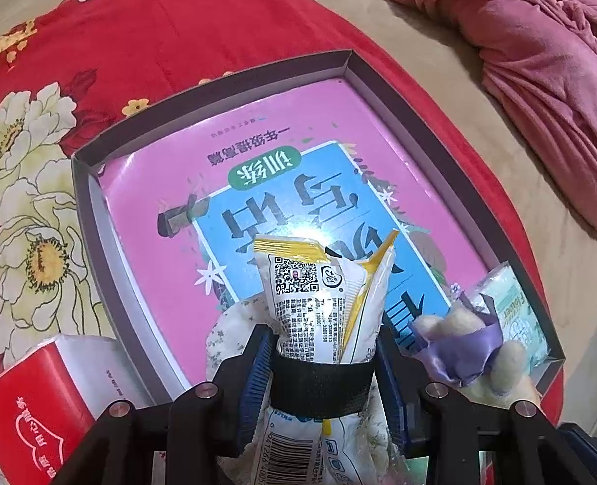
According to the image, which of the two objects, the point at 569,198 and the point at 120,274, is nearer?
the point at 120,274

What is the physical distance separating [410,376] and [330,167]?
0.500 ft

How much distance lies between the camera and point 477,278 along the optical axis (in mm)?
190

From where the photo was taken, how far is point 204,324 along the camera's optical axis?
0.519 feet

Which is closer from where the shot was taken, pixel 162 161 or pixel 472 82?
pixel 162 161

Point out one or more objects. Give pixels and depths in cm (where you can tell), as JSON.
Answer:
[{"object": "grey tray", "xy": [86, 213], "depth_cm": 14.5}, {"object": "red floral blanket", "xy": [86, 42]}, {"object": "red box", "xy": [27, 424]}]

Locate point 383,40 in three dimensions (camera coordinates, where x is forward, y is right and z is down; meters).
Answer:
(0.294, 0.096, -0.246)

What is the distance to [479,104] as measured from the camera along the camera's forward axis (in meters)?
0.276

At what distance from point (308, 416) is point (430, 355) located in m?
0.080

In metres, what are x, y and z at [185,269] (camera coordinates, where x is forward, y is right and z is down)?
(0.166, -0.066, 0.015)

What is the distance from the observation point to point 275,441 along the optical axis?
0.281 ft

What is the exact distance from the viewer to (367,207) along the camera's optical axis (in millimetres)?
194

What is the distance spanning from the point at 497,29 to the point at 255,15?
28.3 cm

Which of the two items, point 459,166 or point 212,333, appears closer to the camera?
point 212,333

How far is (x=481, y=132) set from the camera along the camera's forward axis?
25.7 cm

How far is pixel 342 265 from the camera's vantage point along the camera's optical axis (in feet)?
0.350

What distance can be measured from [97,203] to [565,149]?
16.78 inches

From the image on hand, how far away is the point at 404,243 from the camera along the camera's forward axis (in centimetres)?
18.9
